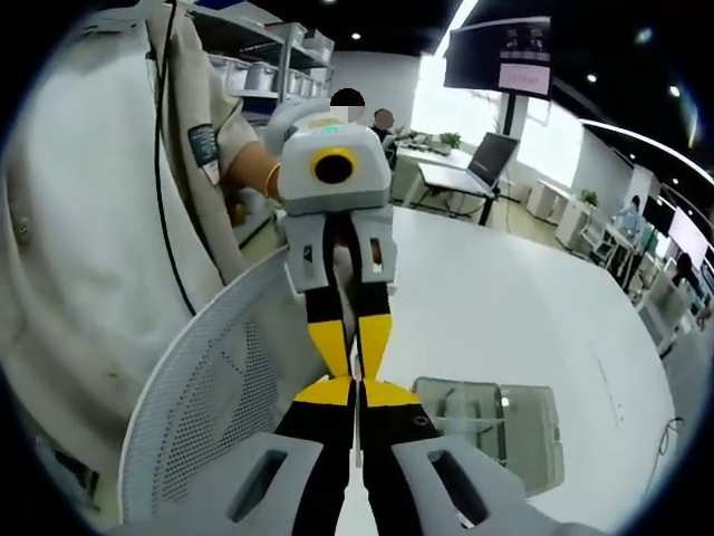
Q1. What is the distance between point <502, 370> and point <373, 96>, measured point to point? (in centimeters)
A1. Approximately 482.3 centimeters.

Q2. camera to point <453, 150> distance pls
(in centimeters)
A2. Approximately 296.7 centimeters.

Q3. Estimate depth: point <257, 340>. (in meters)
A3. Approximately 0.217 meters.

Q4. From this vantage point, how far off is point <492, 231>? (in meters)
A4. Approximately 0.723 meters.

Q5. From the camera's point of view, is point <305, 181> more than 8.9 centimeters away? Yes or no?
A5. Yes.

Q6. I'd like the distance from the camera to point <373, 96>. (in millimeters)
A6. Approximately 3591 millimeters.

